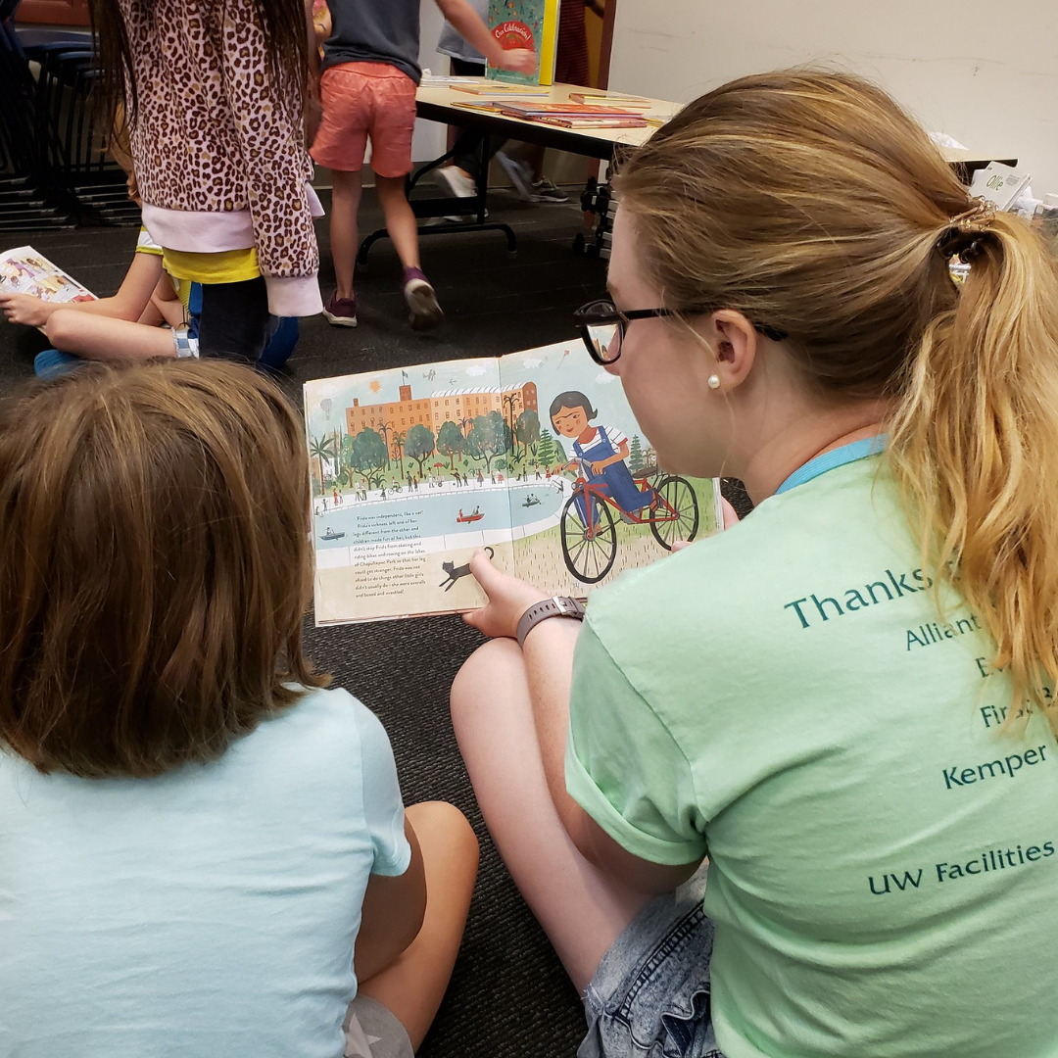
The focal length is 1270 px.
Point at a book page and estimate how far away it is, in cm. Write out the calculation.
Pixel: (407, 488)
Opposite edges: (379, 619), (432, 365)
Apparent size = sqrt((432 - 379)^2 + (619 - 365)^2) = 259 px
True size ≈ 26.2 cm
Depth = focal length * true size / apparent size = 1270 * 26.2 / 259 = 128.5 cm
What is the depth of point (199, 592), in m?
0.784
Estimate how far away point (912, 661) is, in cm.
73.6
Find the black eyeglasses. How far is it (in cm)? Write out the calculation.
Pixel: (616, 322)
Opposite edges: (578, 327), (783, 331)
Apparent size = sqrt((783 - 578)^2 + (331 - 327)^2) = 205 px
True size ≈ 15.6 cm
Depth = focal length * true size / apparent size = 1270 * 15.6 / 205 = 96.6 cm
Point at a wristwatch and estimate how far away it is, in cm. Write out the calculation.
Pixel: (548, 611)
Opposite edges: (517, 627), (580, 602)
Apparent size = sqrt((580 - 517)^2 + (627 - 602)^2) = 68 px
True size ≈ 5.9 cm
Depth = focal length * true size / apparent size = 1270 * 5.9 / 68 = 110.2 cm
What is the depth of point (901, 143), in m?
0.823
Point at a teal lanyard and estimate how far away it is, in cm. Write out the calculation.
Pixel: (834, 460)
Opposite edges: (776, 489), (887, 438)
Apparent size = sqrt((887 - 776)^2 + (489 - 438)^2) = 122 px
True size ≈ 7.9 cm
Depth = focal length * true size / apparent size = 1270 * 7.9 / 122 = 82.2 cm
